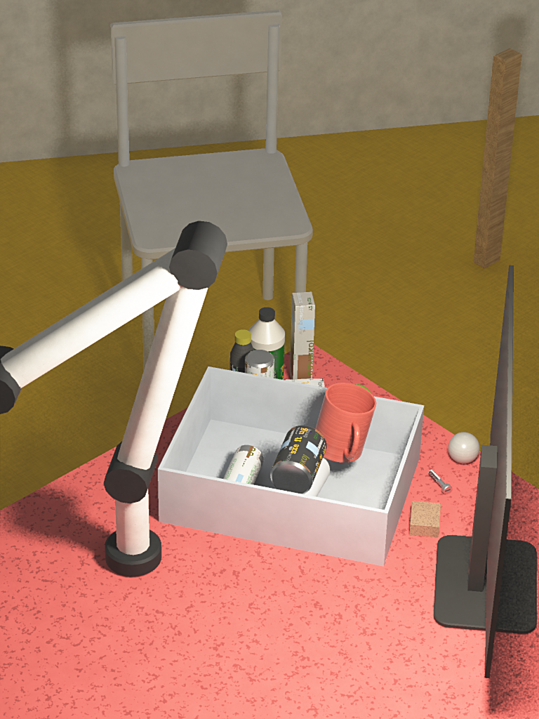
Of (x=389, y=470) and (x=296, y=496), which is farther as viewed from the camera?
(x=389, y=470)

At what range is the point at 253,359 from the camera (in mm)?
3612

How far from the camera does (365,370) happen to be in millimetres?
5132

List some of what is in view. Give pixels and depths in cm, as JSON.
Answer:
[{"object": "mug", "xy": [345, 420], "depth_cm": 343.1}, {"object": "ball", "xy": [463, 447], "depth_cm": 355.9}]

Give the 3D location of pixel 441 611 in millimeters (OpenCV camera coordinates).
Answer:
(283, 414, 3279)

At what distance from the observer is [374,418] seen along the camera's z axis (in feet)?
11.727

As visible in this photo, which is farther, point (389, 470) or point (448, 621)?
point (389, 470)

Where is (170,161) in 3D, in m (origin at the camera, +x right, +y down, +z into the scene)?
(-0.252, -0.504, 5.057)

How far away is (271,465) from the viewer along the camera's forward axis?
3579 mm

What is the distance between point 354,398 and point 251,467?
0.218 metres

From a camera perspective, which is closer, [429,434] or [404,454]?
[404,454]

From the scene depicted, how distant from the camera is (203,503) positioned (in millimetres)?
3403

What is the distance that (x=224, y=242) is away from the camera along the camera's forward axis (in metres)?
2.994

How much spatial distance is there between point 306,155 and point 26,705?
3125mm

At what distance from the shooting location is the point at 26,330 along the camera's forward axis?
5243 millimetres

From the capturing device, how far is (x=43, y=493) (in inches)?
138.16

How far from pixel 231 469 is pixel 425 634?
1.566 feet

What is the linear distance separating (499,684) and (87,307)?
0.889 m
